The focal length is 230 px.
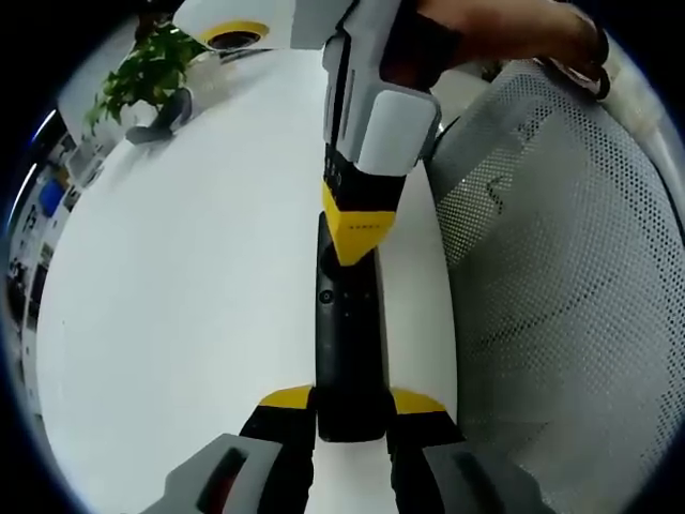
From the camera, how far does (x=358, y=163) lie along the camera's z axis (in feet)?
0.208

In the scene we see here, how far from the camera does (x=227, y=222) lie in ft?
0.577

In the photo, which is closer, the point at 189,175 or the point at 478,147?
the point at 478,147

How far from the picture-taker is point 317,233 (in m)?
0.167

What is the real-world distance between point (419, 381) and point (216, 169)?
0.945 feet

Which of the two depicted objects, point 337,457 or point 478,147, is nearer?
point 337,457

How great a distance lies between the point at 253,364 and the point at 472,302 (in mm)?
162

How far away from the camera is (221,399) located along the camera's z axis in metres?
0.118

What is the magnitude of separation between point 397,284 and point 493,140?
0.447 ft

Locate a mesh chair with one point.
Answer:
(567, 278)

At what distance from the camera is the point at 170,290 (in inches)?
5.93

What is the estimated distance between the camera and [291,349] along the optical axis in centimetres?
13.4

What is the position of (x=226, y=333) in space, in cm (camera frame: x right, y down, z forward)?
(-8.9, 4.2, 13.7)

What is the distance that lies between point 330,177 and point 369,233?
30 mm

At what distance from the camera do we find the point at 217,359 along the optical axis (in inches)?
5.11

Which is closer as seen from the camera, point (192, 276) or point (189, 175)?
point (192, 276)

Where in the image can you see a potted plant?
[145, 75]

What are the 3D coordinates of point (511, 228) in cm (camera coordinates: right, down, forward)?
(10.8, -3.1, 12.6)

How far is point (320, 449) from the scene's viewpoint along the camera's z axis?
107 millimetres

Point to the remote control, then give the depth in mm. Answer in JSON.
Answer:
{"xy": [345, 343], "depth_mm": 111}

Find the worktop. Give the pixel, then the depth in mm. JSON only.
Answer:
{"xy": [193, 300], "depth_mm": 147}
